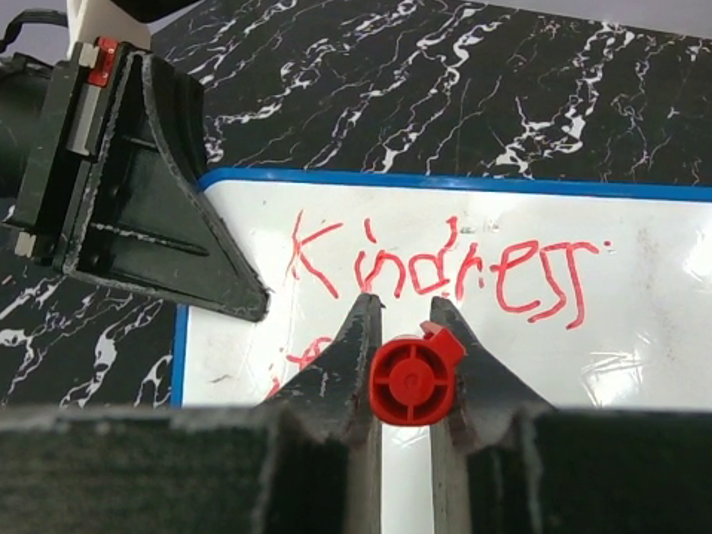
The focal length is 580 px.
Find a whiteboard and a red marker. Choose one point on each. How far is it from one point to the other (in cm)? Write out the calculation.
Whiteboard: pixel (709, 308), depth ≈ 21.9 cm
Red marker: pixel (409, 383), depth ≈ 9.1 cm
Offset across the image ≈ 11.2 cm
Depth offset = 21.9 − 9.1 = 12.8 cm
Distance = √(offset across the image² + depth offset²) = √(11.2² + 12.8²) = 17.0 cm
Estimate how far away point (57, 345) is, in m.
0.401
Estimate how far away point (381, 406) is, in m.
0.088
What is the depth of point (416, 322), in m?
0.244
